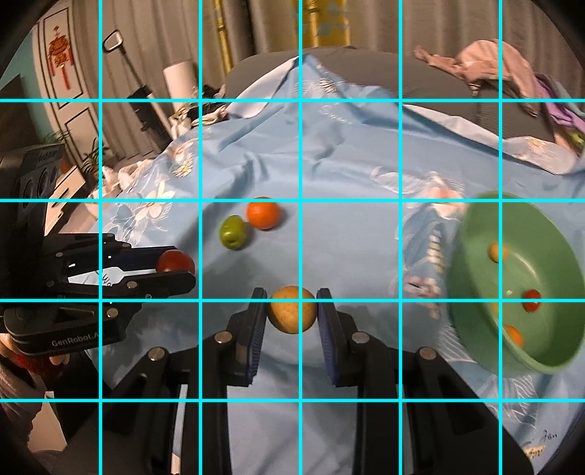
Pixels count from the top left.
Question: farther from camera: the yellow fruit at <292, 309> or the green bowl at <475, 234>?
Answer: The green bowl

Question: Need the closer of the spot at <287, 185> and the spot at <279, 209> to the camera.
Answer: The spot at <279, 209>

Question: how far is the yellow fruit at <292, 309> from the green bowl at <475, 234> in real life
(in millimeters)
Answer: 237 millimetres

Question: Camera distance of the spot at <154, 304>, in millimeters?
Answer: 213 millimetres

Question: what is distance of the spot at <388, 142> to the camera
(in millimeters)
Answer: 405 millimetres

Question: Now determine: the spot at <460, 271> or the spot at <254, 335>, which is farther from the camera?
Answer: The spot at <460, 271>

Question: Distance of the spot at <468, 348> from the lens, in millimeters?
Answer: 134 millimetres

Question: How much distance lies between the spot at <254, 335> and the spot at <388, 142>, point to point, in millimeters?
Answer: 454 millimetres

